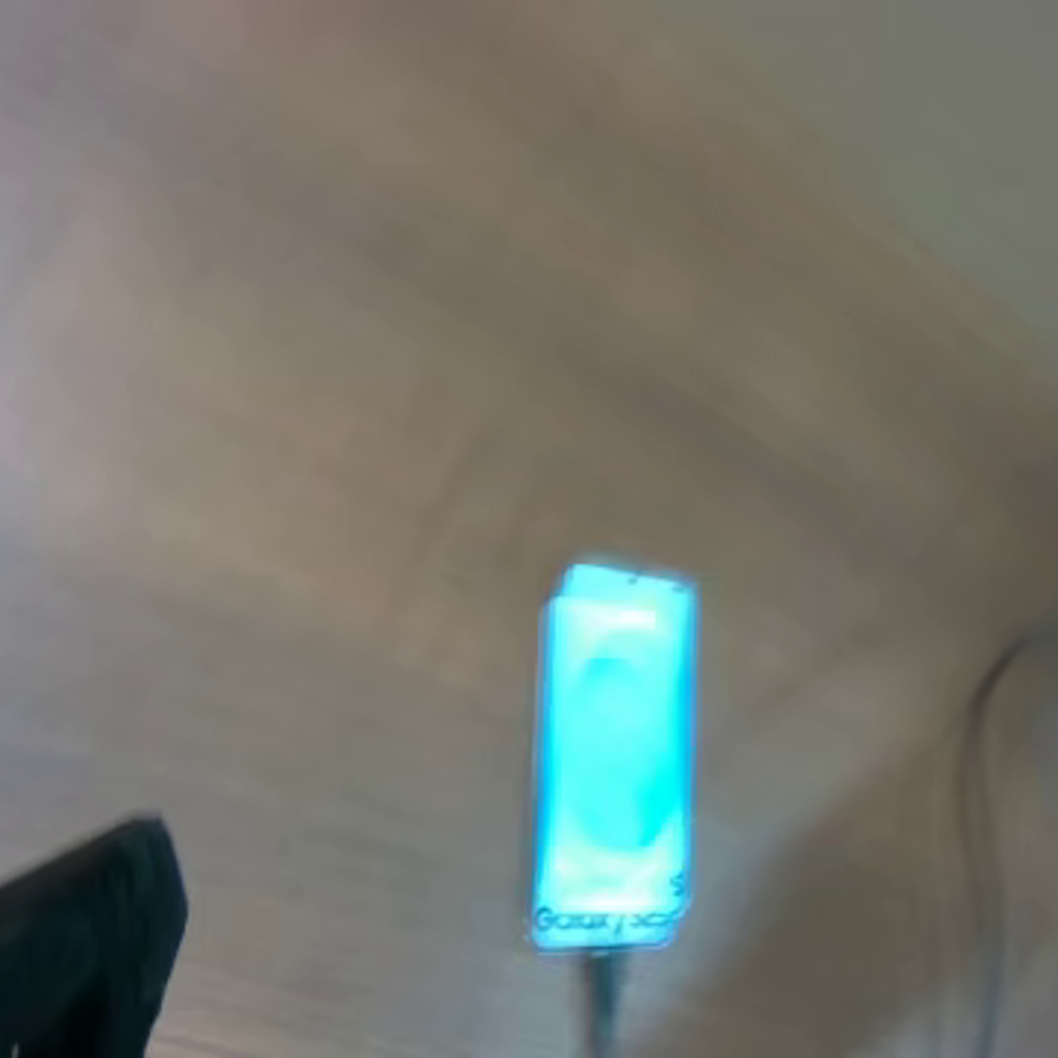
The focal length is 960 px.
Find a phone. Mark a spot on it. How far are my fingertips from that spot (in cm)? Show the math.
Where the fingertips would meet: pixel (647, 869), depth ≈ 9.5 cm
Phone: pixel (618, 612), depth ≈ 42.9 cm
Forward = object depth − fingertip depth = 42.9 − 9.5 = 33.4 cm
Right of the fingertips ≈ -1.6 cm
Down from the fingertips ≈ 0.3 cm
Total distance = √(forward² + right² + down²) = √(33.4² + (-1.6)² + 0.3²) = 33.4 cm
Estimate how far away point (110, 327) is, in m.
0.341
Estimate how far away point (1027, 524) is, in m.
0.669
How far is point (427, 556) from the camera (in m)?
0.390
